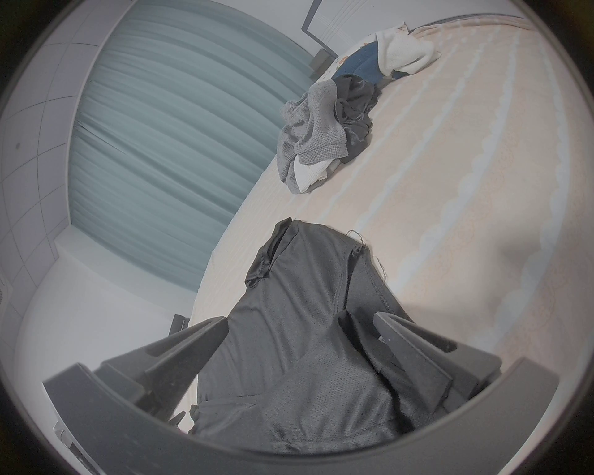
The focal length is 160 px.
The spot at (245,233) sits 62.0 cm from the camera.
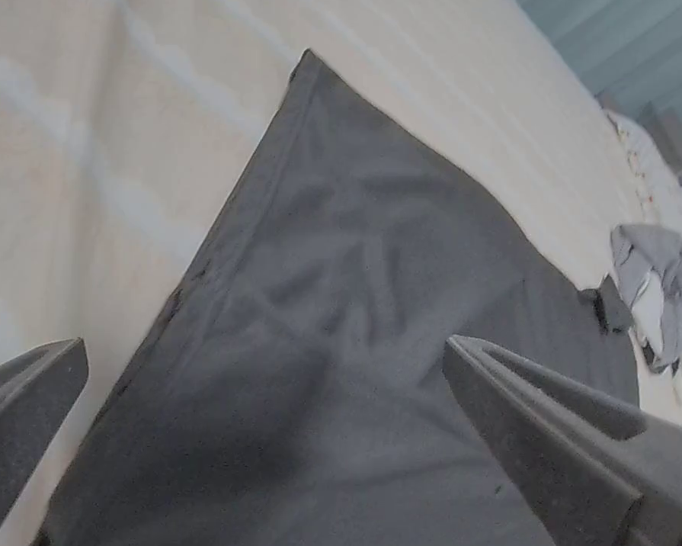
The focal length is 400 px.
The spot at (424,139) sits 30.8 cm from the camera.
